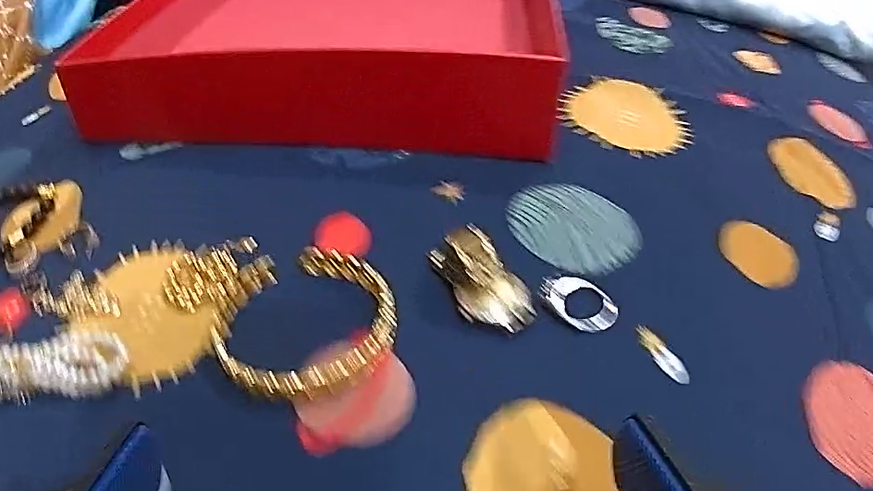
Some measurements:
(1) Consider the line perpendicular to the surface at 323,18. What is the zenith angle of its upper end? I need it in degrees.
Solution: 0°.
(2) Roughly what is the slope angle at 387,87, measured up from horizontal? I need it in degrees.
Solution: 89°.
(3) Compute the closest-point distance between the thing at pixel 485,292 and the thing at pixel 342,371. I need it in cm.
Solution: 1.6 centimetres.
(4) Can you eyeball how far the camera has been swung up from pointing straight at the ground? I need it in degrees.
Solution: 46°.
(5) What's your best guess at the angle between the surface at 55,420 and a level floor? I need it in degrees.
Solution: 0°.
